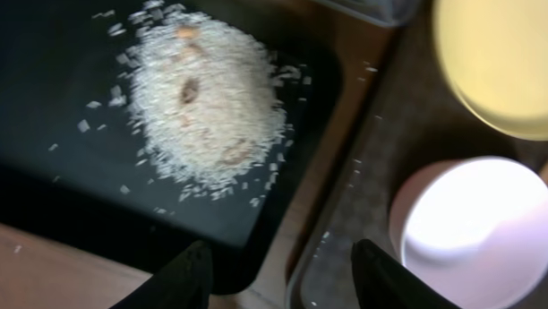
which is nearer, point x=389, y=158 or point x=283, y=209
Point x=283, y=209.

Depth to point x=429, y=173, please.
8.7 in.

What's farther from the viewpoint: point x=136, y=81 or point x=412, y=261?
Point x=412, y=261.

